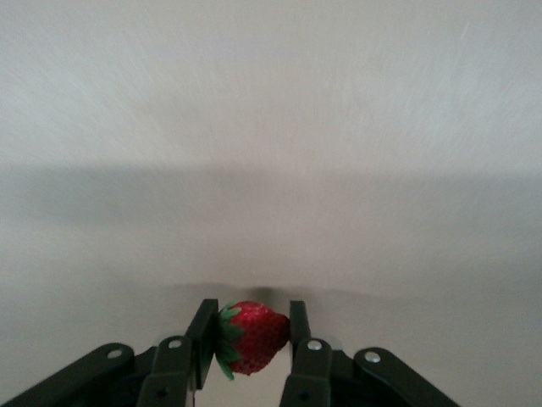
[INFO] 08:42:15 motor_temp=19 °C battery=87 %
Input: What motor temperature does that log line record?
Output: The log line records a motor temperature of 19 °C.
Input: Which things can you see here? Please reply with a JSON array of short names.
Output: ["strawberry", "black gripper", "pale surface"]
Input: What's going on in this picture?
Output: A black two-fingered gripper is holding a red strawberry with green leaves against a plain, pale grey background.
Input: Depth of the surface at (x=462, y=248) from the viewer? [mm]
Output: 164 mm
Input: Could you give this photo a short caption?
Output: Strawberry held in a black gripper
Input: Which lies at the greater depth: the surface at (x=417, y=265) or the red strawberry @ (x=254, y=337)?
Output: the surface at (x=417, y=265)
Input: How far off is the surface at (x=72, y=262) from the red strawberry @ (x=254, y=337)? [mm]
Output: 113 mm
